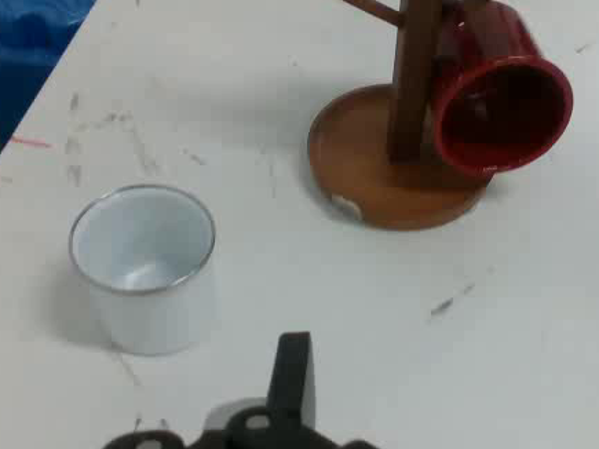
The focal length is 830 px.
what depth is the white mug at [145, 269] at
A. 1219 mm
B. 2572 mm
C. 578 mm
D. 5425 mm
C
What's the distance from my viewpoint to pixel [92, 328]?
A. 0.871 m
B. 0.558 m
B
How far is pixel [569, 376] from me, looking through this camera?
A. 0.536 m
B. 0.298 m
A
